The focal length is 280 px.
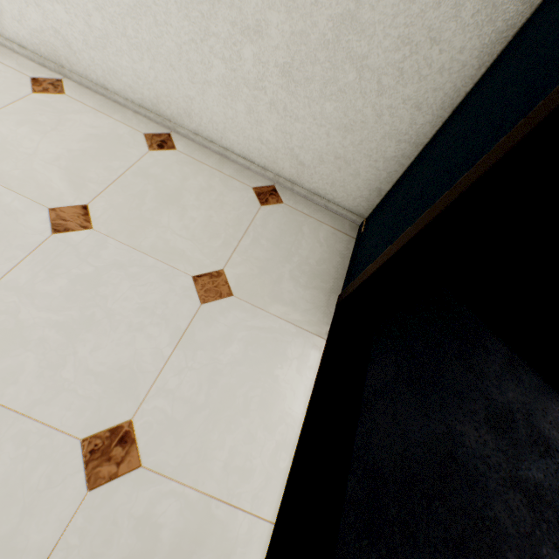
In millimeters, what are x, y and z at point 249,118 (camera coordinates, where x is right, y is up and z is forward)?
(-172, 921, 1598)

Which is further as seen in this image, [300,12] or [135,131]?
[135,131]

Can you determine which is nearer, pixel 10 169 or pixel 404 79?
pixel 404 79

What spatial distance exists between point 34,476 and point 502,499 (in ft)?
6.16

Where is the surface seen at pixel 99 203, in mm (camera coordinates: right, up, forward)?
(-924, 391, 1432)

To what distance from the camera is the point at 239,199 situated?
67.3 inches

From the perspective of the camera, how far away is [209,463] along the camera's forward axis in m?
1.04

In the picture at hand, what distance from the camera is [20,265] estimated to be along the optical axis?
1.18 m

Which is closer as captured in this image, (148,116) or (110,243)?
(110,243)

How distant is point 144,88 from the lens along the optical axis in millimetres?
1679

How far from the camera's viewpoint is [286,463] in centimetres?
111

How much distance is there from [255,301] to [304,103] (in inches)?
41.2

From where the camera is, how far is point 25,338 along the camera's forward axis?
42.0 inches

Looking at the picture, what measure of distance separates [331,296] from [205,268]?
2.27ft

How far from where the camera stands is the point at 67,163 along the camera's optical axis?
149 centimetres

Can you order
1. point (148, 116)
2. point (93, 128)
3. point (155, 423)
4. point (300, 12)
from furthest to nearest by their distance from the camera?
point (148, 116) > point (93, 128) > point (300, 12) > point (155, 423)

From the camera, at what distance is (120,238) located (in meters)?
1.37

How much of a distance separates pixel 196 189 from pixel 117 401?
116 centimetres

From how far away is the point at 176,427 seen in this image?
1.06m

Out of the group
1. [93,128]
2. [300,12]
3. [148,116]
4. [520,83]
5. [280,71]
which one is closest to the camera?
[520,83]

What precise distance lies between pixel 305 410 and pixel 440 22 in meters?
1.63

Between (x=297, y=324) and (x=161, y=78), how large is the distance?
1583mm

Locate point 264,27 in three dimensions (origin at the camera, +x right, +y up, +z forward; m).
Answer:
(-0.07, 1.13, 1.25)
